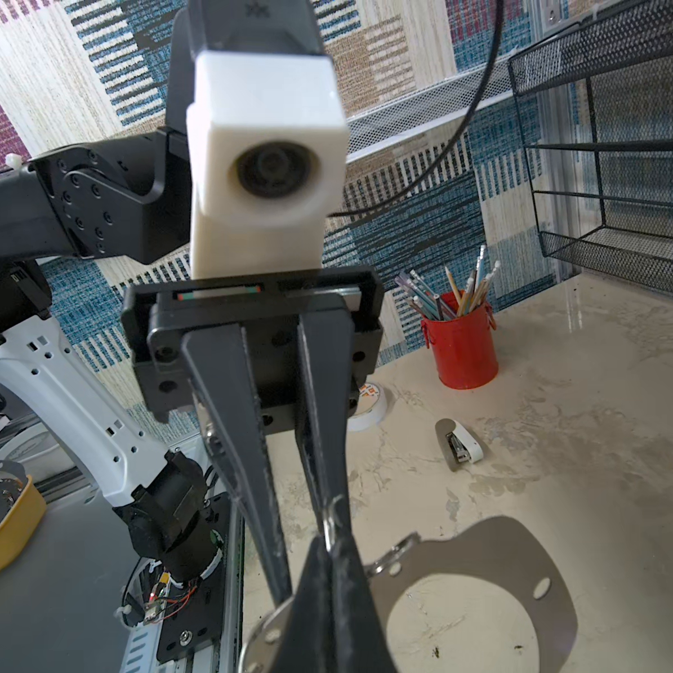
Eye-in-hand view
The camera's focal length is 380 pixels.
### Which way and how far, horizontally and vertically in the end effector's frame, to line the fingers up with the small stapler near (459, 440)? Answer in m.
right by 0.157; down by 0.233

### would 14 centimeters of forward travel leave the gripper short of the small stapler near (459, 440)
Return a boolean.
True

